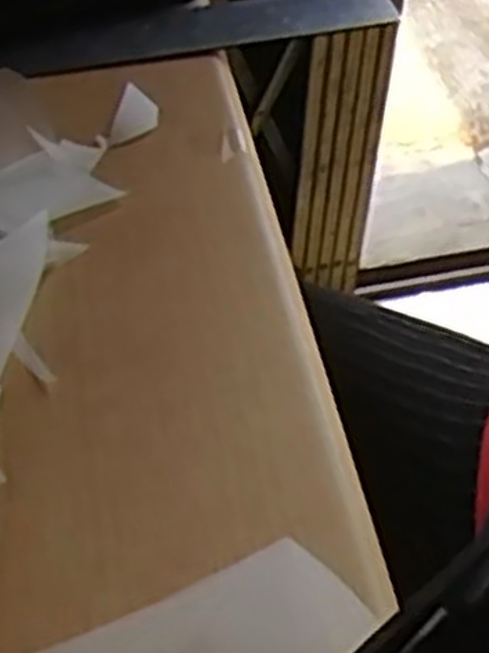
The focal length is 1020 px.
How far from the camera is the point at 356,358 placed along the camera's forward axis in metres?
0.530

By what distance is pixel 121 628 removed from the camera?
241 millimetres

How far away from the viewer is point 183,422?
0.281 metres

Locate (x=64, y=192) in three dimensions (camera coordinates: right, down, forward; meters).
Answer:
(-0.059, -0.044, 0.330)

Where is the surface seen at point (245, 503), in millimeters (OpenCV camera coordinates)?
(0, 44, 266)

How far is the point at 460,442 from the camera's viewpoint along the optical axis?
0.482 m

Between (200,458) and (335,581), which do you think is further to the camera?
(200,458)

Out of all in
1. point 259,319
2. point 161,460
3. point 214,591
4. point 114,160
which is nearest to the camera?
point 214,591

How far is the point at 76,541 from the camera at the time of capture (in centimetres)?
25.6

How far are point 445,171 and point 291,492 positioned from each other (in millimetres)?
1234

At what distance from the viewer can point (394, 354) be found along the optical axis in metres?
0.532

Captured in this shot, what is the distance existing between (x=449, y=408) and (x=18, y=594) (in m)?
0.292

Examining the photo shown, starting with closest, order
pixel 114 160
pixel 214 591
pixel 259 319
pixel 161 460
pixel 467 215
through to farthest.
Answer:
pixel 214 591 < pixel 161 460 < pixel 259 319 < pixel 114 160 < pixel 467 215

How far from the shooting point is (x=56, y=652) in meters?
0.238

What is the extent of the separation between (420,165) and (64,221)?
1.187 metres

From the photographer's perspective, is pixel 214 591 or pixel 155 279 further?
pixel 155 279

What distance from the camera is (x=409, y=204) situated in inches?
55.34

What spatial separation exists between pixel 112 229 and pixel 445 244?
1092 mm

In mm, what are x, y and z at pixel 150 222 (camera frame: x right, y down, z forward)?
(-30, -33, 327)

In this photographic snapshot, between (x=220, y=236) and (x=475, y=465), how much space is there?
0.205m

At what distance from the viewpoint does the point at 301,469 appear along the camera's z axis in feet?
0.895

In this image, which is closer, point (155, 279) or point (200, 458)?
point (200, 458)

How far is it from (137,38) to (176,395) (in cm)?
16.2
